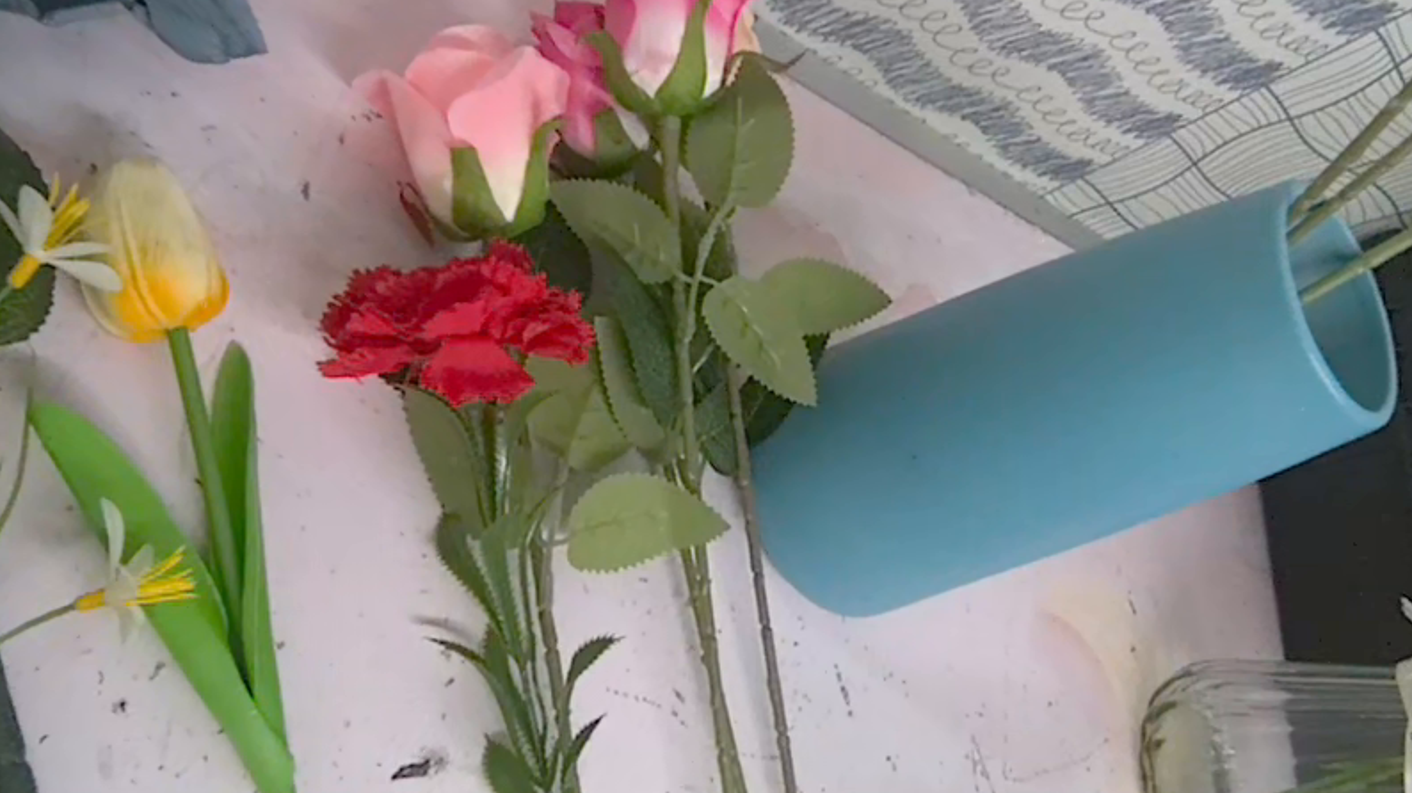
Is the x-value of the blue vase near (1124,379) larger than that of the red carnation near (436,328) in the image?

yes

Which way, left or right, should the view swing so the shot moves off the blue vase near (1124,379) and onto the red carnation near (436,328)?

left

